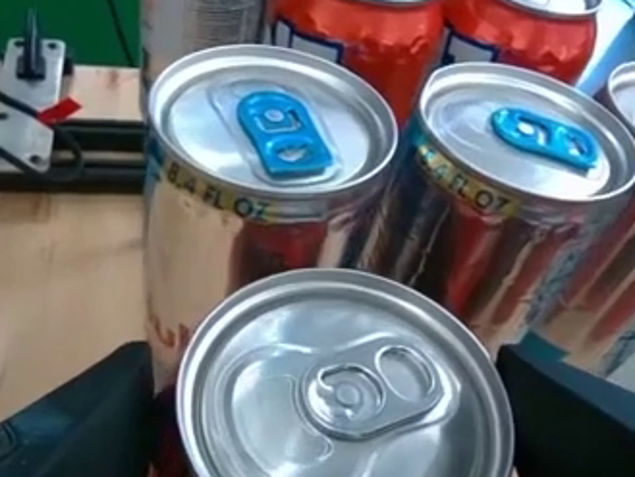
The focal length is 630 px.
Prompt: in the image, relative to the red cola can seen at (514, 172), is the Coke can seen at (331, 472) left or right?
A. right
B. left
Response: B

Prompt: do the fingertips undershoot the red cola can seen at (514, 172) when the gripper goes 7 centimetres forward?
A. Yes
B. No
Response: B

